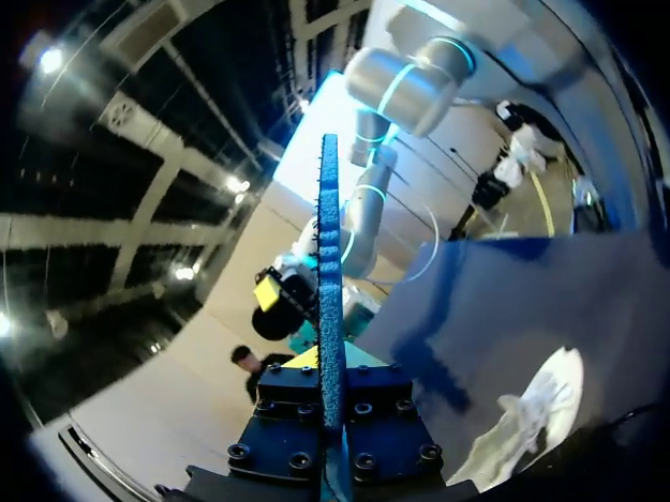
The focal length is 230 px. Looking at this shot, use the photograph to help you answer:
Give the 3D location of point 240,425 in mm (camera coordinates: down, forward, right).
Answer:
(1725, 1607, -942)

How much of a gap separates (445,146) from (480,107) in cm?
86.5

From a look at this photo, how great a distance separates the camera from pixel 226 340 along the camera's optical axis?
2354mm

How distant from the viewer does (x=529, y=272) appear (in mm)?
376

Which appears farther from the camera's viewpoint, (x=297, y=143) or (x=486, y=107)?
(x=486, y=107)

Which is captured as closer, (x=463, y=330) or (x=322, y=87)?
(x=463, y=330)

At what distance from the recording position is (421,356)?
0.547m

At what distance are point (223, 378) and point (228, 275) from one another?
119.1 cm

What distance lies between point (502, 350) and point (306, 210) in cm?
203.5

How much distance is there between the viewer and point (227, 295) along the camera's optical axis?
2.460 metres

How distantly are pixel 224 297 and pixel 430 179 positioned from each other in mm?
2661

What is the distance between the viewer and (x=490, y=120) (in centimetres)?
192.8

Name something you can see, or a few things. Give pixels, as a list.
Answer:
- shoe [531,412]

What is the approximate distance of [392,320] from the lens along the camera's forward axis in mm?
834

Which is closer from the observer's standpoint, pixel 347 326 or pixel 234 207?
pixel 347 326

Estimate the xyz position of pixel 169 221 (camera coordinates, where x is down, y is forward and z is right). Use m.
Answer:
(-0.680, 3.969, -3.598)

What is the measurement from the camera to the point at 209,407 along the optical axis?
1.585m

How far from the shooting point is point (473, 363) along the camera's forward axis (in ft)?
1.242
